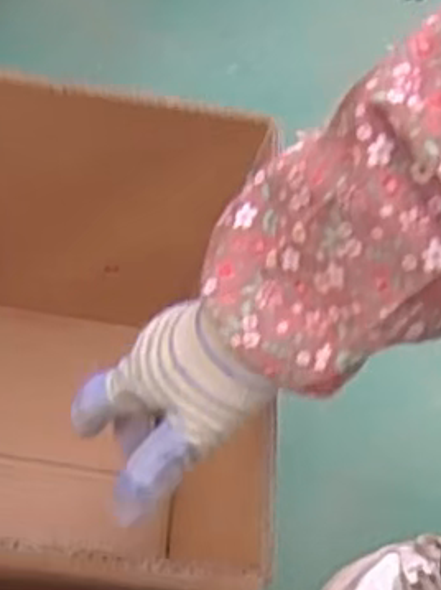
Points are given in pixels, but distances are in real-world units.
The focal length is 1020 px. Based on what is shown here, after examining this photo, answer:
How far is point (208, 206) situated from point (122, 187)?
0.243 feet

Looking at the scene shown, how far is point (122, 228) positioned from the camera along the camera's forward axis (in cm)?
83.5

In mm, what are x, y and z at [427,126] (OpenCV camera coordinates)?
(74, -60, 368)

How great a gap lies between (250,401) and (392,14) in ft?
2.93

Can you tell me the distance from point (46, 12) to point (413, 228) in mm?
826

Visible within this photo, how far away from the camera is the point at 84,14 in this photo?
1.13 m

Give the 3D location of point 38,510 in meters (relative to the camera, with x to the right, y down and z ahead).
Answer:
(-0.152, 0.177, 0.871)

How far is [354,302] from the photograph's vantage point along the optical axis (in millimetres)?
408

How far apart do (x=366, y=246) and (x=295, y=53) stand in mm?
838

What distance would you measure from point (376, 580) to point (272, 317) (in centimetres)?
51.8

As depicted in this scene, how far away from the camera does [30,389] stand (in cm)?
92.8

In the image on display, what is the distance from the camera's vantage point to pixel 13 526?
85.5 centimetres

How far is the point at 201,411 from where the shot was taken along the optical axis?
1.566 feet

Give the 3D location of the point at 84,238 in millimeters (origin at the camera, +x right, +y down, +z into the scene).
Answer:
(-113, -47, 847)

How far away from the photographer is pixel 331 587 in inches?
35.57

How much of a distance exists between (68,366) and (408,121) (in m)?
0.63

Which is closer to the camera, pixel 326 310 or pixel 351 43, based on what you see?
pixel 326 310

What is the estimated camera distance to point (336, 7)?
4.067ft

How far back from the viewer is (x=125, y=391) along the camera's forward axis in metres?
0.51
